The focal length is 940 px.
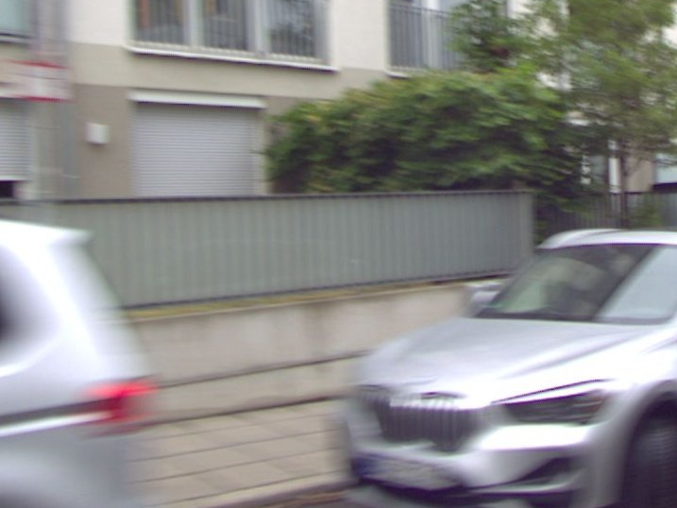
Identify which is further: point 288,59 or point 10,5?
point 288,59

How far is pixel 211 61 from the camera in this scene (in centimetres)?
1258

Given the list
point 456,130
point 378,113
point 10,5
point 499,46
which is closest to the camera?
point 456,130

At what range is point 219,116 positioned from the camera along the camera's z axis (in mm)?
12893

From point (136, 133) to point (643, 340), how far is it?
8.95m

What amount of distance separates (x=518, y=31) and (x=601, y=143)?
186 cm

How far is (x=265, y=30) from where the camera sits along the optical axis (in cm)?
1326

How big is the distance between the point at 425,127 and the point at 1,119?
5096 mm

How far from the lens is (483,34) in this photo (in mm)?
13149

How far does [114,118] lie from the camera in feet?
38.9

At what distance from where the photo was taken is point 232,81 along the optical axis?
41.9ft

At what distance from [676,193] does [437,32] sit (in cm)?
476

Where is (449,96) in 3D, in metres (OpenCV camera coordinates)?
(1.20, -1.61, 9.85)

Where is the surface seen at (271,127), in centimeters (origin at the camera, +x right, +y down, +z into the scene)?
(-89, -168, 1309)

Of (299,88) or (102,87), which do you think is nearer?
(102,87)

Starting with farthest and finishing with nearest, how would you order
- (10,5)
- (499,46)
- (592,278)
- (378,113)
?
(499,46) → (10,5) → (378,113) → (592,278)

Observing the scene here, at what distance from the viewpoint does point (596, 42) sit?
11.1m

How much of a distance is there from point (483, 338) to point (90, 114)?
8033 millimetres

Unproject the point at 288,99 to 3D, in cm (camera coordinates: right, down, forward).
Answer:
(-66, -208, 1321)

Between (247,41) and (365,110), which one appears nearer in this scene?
(365,110)

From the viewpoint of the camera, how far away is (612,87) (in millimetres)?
11107

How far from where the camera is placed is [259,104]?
13.2m

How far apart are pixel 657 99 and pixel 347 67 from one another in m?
4.52
